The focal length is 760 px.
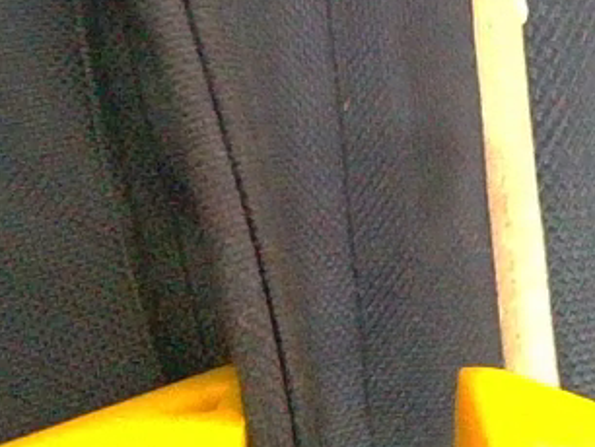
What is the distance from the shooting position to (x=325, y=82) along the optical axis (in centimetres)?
9.8

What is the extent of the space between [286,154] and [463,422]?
3.8 centimetres

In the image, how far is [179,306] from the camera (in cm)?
10.2

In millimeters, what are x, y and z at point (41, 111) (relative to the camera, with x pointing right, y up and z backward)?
(-34, 15, -105)

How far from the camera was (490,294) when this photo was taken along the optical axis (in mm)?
106

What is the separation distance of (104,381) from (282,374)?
0.034 metres

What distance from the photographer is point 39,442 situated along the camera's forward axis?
0.075 metres

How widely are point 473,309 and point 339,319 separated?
20 millimetres

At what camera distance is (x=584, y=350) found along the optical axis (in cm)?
11.0

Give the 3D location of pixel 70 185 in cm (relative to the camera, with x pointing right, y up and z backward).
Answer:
(-3.0, 0.5, -10.4)

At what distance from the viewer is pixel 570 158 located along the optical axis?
0.107m

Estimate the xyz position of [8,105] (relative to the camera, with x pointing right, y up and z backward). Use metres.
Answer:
(-0.039, 0.016, -0.105)

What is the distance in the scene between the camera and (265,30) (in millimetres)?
93

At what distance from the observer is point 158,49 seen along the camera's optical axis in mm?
79

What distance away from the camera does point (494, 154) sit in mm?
105

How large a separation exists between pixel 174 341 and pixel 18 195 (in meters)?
0.028

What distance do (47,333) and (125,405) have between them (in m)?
0.026
